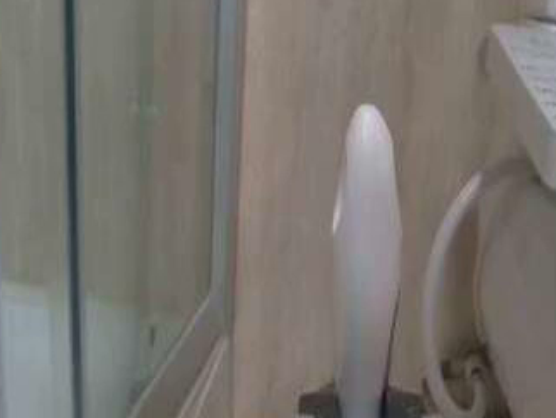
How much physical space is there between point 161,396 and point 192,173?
0.765ft

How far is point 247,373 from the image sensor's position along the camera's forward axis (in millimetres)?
895

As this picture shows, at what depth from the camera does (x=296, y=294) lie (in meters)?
0.86

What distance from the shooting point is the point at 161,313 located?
0.69m

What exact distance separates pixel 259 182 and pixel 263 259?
90 mm

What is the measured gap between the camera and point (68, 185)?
50.0 cm

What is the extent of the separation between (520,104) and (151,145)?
408mm

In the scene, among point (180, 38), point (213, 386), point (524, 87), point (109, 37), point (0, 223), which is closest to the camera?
point (524, 87)

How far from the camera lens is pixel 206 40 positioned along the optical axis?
817 millimetres

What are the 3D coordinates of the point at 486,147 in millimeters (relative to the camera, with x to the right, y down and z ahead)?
(296, -66, 773)

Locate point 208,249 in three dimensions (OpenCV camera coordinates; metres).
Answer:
(-0.104, 0.046, 0.855)

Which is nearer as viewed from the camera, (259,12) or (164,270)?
(164,270)

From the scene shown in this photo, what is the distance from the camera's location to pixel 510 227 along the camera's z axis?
554 mm

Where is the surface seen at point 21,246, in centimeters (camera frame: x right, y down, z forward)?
(-19.3, 2.2, 44.5)

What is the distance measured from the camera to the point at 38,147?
1.504 ft

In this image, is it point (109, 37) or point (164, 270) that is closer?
point (109, 37)

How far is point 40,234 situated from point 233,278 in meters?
0.44

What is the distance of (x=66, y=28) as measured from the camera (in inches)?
18.56

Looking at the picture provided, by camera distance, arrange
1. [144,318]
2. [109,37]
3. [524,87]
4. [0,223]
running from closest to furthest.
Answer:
[524,87]
[0,223]
[109,37]
[144,318]

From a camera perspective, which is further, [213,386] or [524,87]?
[213,386]

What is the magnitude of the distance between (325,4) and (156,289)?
0.38 meters

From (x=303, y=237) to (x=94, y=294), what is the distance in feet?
1.24

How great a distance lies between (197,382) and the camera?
75.0cm
